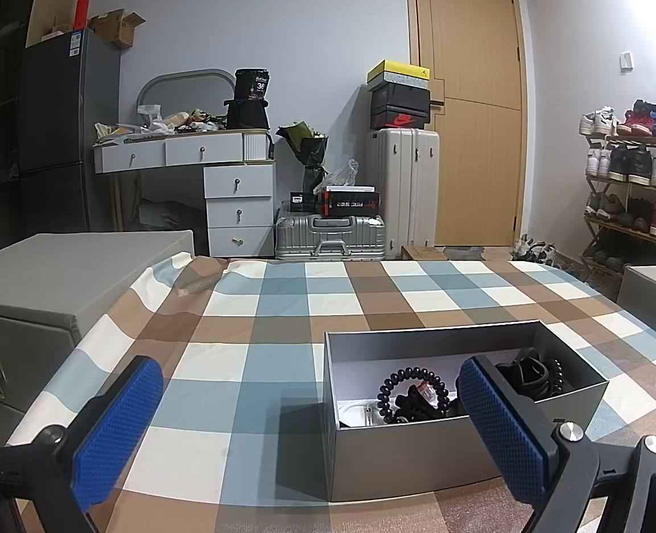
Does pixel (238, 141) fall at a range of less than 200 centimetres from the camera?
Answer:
yep
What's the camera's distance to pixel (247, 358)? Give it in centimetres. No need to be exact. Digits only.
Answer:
32
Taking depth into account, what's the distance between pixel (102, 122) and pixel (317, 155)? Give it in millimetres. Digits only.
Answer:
1303
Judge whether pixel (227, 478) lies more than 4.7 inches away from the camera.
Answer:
yep
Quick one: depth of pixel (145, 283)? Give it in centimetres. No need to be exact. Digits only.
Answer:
41
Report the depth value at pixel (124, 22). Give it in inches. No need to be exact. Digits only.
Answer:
60
